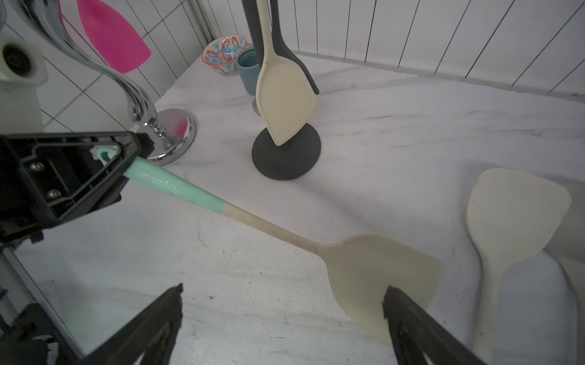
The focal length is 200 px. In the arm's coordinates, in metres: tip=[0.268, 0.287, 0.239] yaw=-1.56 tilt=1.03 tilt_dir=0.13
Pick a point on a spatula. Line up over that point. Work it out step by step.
Spatula: at (519, 204)
Spot straight below the gripper: (317, 310)
Error right in the picture ≈ 0.269 m
Error up in the picture ≈ 0.110 m
Picture right, in the arm's axes = (cos(yaw), sin(yaw)) = (cos(-1.56), sin(-1.56)) = (0.011, -1.000)
Picture up, in the arm's axes = (-sin(yaw), cos(yaw)) = (1.000, 0.011)
Move = error right × picture right + error up × picture up = 0.269 × (0.011, -1.000) + 0.110 × (1.000, 0.011) = (0.113, -0.268) m
Target = tip + move = (0.268, 0.287) + (0.113, -0.268) = (0.381, 0.019) m
Length of the move = √(0.113² + (-0.268)²) = 0.291 m
Lined up before the move (within 0.02 m)? 0.291 ≥ 0.02, so no
